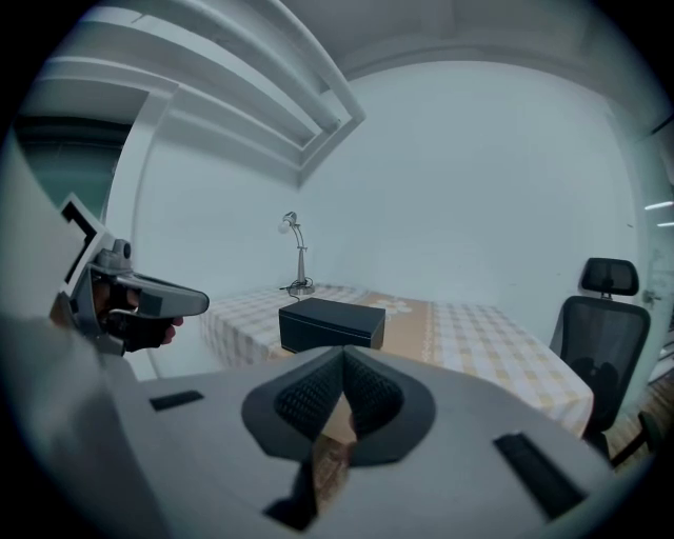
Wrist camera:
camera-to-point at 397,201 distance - 76.8 cm
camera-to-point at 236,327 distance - 39.9 cm
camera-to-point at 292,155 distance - 101.7 cm
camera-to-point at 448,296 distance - 67.4 cm
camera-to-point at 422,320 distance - 49.3 cm
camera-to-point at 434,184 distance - 66.8 cm
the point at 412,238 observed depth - 74.6 cm
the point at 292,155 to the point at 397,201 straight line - 86.9 cm
